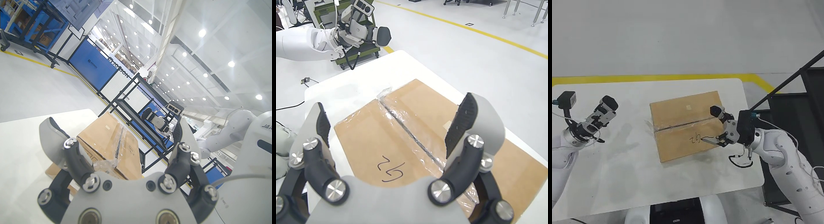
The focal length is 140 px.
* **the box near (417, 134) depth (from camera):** 0.27 m
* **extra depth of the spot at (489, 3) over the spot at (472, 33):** 0.87 m
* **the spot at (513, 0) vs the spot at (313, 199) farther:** The spot at (513, 0)
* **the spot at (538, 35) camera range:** 2.04 m
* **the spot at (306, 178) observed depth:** 0.06 m
